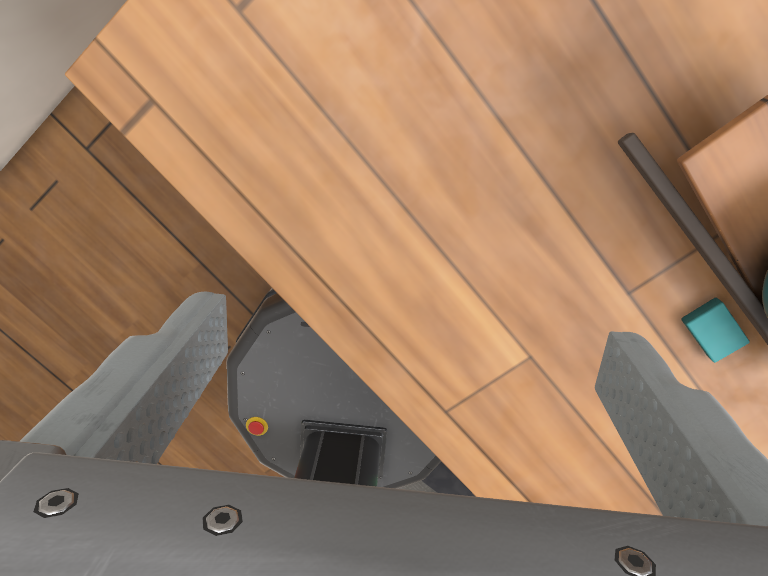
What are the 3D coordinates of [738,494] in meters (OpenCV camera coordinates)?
(0.064, 0.037, 0.098)

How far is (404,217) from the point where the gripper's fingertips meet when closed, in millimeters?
308

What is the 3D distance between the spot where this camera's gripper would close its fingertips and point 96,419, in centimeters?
8.7

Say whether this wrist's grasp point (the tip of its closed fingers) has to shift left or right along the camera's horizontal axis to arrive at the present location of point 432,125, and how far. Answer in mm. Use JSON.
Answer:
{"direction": "right", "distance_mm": 30}

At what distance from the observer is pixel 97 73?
430 mm

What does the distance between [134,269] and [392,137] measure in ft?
3.566

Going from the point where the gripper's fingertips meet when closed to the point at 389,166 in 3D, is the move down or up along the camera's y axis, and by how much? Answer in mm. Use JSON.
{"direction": "up", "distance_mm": 115}

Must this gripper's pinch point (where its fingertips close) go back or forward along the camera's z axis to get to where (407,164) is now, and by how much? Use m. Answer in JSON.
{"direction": "forward", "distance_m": 0.281}

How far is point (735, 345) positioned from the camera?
47.5 centimetres

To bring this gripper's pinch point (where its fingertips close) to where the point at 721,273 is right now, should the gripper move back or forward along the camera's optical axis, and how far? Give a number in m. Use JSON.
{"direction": "forward", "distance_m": 0.213}

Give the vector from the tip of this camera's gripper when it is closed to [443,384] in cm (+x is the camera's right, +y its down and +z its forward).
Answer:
(4.8, 7.6, 35.9)

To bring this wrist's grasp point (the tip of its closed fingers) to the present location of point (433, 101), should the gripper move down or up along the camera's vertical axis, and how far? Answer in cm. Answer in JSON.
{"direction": "up", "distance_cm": 16.0}

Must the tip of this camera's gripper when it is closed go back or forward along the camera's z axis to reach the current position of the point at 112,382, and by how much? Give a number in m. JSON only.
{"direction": "back", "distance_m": 0.049}

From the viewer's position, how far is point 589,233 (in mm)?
458

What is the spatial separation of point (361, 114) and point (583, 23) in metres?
0.175

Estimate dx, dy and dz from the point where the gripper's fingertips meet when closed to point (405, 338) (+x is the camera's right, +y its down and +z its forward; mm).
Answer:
(11, 31, 343)

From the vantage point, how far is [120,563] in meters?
0.061

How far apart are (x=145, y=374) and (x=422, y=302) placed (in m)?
0.382

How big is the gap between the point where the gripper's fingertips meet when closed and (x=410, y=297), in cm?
32.7

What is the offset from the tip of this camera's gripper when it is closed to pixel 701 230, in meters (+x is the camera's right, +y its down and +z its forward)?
(0.207, -0.055, 0.209)
